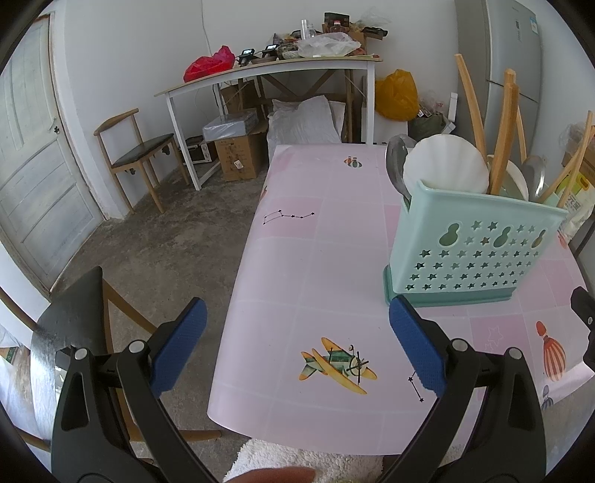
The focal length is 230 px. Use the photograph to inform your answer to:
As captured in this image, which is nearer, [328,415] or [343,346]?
[328,415]

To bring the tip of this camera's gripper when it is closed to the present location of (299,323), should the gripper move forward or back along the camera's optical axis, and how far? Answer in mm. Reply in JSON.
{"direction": "forward", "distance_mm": 88}

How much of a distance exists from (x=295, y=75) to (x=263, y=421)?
7.195 ft

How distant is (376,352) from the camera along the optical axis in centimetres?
18.7

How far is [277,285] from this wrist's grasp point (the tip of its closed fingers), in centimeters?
12.9

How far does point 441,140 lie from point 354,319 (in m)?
0.18

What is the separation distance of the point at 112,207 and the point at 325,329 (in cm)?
177.0

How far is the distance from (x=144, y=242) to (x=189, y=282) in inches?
19.84

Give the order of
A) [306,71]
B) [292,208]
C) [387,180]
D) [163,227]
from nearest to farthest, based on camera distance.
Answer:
[292,208] → [387,180] → [163,227] → [306,71]

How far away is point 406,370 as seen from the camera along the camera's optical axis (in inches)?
6.60

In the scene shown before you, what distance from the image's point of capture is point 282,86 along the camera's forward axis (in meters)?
1.62

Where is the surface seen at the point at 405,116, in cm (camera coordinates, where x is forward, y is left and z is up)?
(139.6, -78.9, 89.8)

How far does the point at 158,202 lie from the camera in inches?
48.62

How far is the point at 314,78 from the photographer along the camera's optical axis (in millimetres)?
1603

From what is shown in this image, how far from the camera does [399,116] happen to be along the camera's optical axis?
1.41 m

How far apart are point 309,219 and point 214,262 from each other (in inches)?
28.60

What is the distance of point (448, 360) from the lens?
54 mm

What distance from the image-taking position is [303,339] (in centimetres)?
20.5

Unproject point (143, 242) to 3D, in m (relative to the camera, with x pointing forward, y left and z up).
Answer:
(1.092, 0.888, -0.031)

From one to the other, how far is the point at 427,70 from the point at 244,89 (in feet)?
5.32

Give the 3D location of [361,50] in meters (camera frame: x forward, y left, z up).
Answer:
(0.748, -0.282, 0.843)

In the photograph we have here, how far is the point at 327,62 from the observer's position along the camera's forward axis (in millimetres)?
727

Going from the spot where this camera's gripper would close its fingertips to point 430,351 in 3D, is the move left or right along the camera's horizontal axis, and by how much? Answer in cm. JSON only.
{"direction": "right", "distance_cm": 4.5}

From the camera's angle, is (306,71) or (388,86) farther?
(306,71)

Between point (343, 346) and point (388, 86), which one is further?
point (388, 86)

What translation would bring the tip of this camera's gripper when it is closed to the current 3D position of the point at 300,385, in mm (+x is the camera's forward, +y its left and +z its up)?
(41, -1, -97)

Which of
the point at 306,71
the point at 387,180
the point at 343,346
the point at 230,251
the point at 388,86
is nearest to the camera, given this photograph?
the point at 343,346
